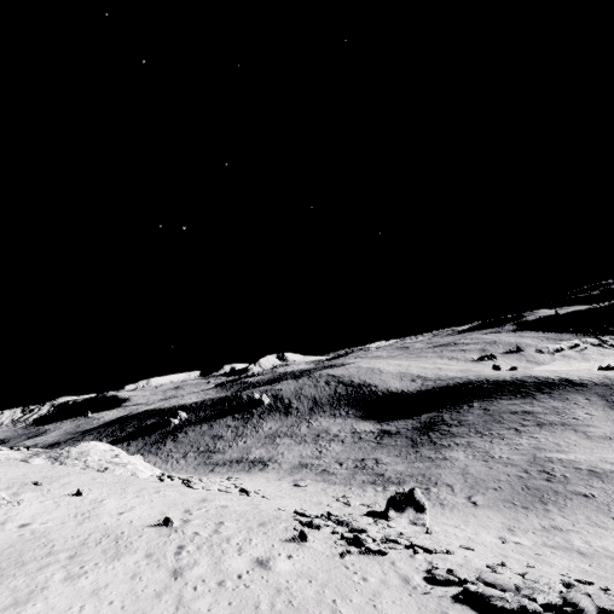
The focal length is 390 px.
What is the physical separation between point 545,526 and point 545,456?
53.7 ft

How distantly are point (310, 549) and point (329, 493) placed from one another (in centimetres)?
2134

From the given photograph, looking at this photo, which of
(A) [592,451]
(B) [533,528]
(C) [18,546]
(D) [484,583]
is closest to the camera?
(D) [484,583]

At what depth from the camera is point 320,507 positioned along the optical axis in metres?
30.0

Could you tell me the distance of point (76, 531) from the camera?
59.5 feet

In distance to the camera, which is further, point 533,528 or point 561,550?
point 533,528

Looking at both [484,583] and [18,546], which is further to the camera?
[18,546]

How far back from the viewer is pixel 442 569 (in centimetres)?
1551

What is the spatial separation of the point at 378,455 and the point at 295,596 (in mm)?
45484

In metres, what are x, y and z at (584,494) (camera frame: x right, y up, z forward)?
(21.20, -14.42, 27.56)

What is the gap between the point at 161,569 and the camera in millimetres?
14663

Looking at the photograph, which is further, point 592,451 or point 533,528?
point 592,451

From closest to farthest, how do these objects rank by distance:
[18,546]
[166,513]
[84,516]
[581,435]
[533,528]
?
[18,546]
[84,516]
[166,513]
[533,528]
[581,435]

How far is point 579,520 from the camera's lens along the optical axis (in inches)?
954

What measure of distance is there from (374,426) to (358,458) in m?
21.5

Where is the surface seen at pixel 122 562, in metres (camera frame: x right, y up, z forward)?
(-6.99, -9.87, 15.16)

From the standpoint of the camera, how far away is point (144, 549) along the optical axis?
53.8ft

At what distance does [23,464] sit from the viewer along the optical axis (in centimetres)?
3086

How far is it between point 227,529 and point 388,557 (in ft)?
26.4

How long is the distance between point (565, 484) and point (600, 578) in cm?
1618

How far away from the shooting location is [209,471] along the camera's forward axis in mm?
65017

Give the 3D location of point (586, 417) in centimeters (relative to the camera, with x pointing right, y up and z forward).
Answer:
(3886, -1549, 5032)

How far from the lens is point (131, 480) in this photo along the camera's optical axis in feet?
98.8
